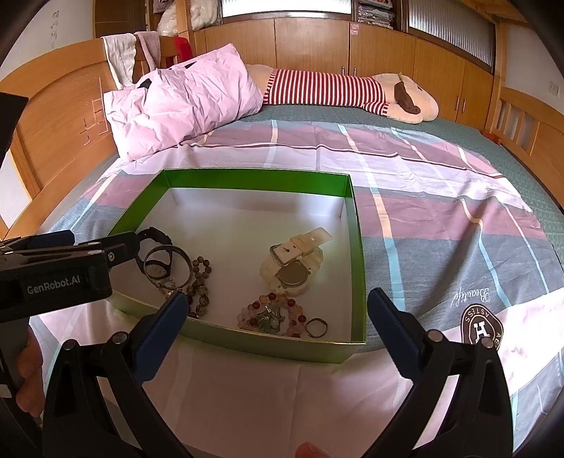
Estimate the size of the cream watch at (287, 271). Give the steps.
Physical span ~ 7.0 cm
Edge pixels: (276, 293), (307, 233)
Apparent span = sqrt((307 - 276)**2 + (293 - 233)**2) = 68 px
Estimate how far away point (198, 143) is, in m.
0.55
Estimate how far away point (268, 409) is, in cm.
14.3
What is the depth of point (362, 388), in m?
0.15
